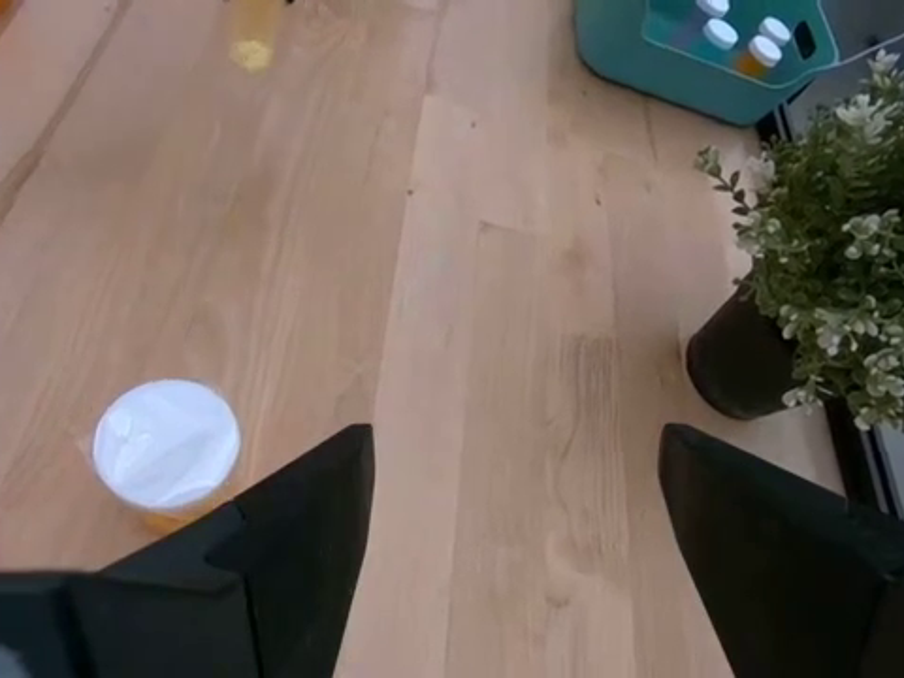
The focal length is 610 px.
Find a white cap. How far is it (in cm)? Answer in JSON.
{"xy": [166, 435], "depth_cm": 20.2}
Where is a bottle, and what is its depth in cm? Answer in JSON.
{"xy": [761, 57], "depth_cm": 47.7}
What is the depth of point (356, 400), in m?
0.300
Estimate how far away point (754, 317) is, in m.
0.320
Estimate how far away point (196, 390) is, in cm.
21.2
